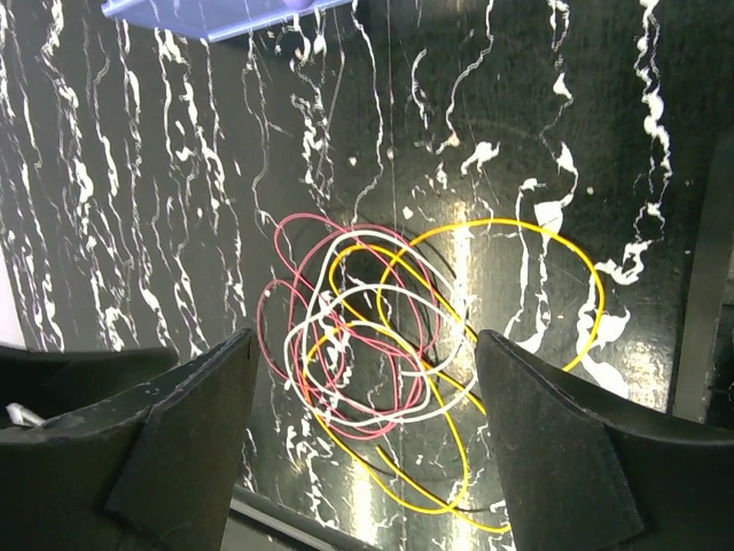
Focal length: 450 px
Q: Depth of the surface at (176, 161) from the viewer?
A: roughly 36.6 centimeters
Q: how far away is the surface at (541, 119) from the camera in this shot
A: roughly 21.9 centimeters
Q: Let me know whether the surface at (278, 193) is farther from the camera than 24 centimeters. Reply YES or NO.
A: YES
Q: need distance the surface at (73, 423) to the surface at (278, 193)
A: roughly 25.9 centimeters
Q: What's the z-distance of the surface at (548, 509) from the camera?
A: roughly 8.9 centimeters
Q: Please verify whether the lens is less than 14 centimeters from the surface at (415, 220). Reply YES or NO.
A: NO
